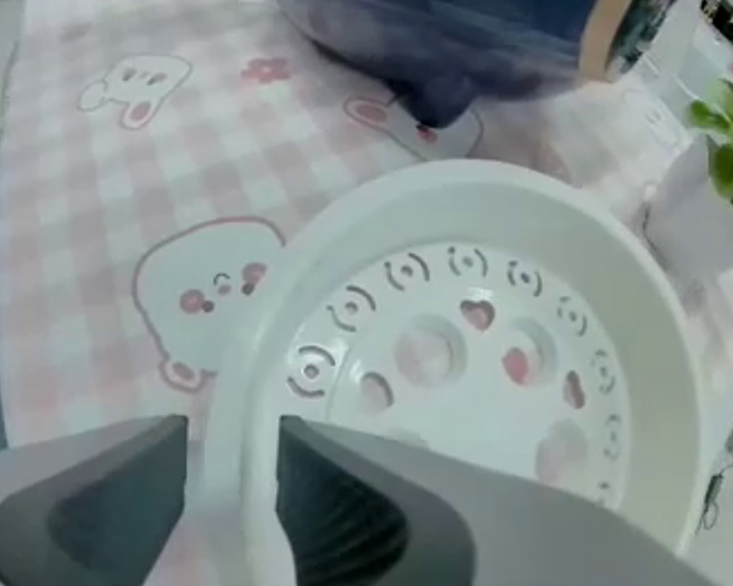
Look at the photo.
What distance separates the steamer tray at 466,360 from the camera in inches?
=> 7.0 in or so.
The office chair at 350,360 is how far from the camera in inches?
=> I don't see an office chair.
